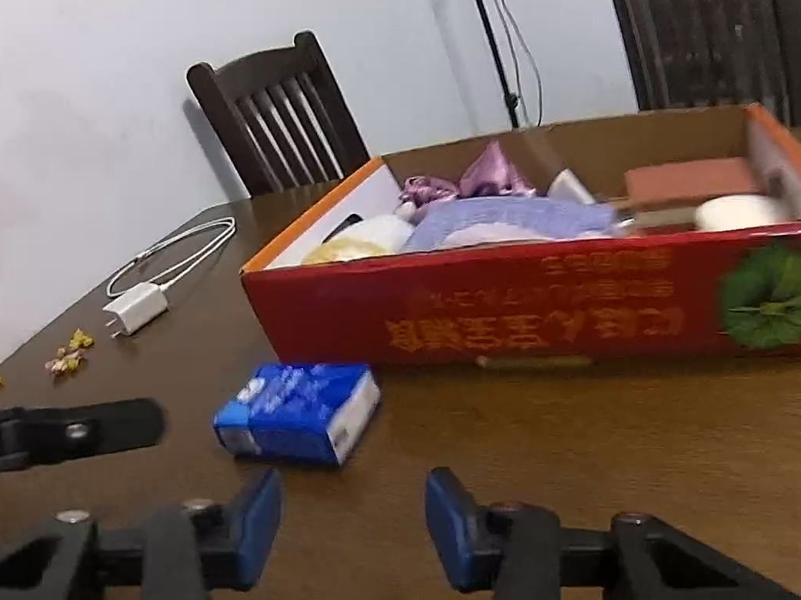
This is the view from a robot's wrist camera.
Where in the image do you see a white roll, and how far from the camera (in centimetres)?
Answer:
(738,209), 28.4 cm
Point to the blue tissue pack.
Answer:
(300,413)
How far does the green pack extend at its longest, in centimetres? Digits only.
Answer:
Green pack not visible.
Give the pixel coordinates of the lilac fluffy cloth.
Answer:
(513,220)
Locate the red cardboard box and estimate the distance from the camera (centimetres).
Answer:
(552,313), 26.4 cm
